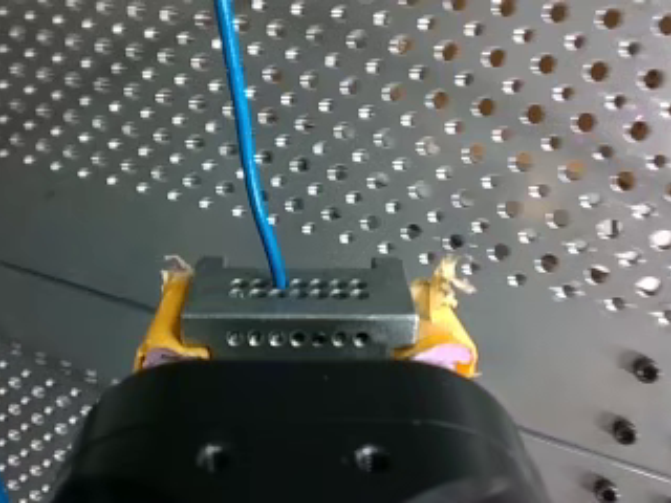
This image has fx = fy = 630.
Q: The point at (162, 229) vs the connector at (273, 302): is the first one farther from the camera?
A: yep
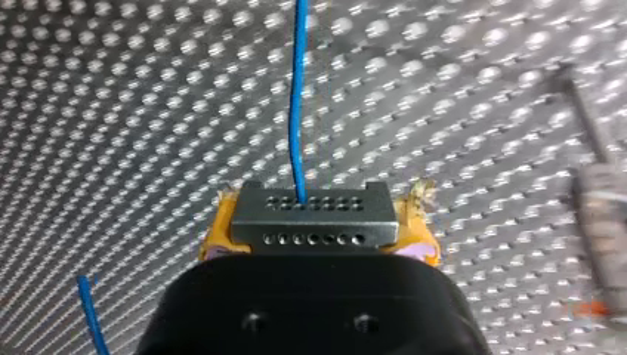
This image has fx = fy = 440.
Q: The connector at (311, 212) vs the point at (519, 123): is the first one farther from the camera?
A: nope
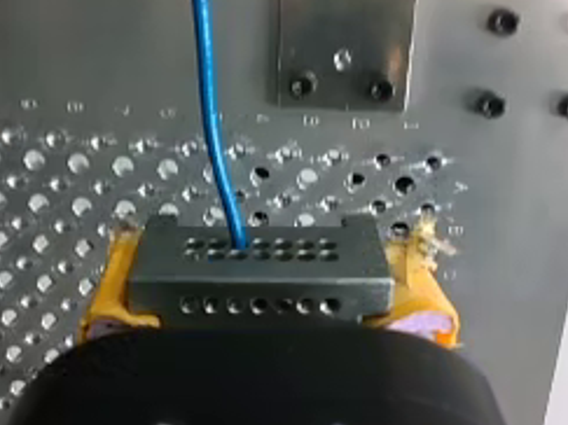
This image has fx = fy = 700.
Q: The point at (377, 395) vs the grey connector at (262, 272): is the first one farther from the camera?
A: nope
